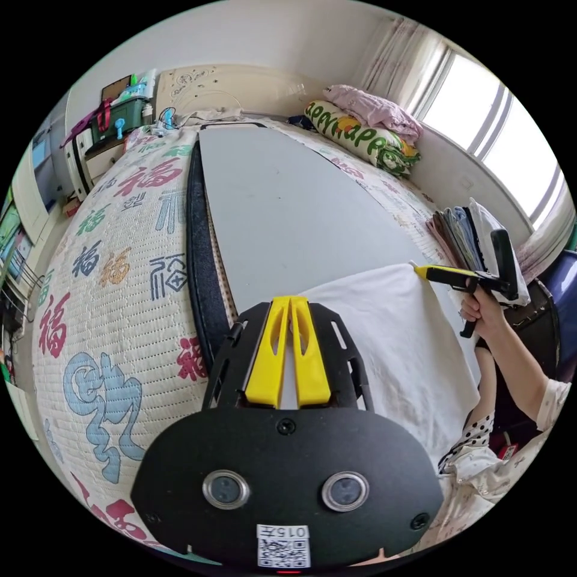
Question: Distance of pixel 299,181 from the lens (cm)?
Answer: 58.6 centimeters

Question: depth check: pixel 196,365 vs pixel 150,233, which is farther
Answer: Pixel 150,233

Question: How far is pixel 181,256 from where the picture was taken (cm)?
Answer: 33.7 centimeters

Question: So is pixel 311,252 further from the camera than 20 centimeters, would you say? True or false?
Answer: True

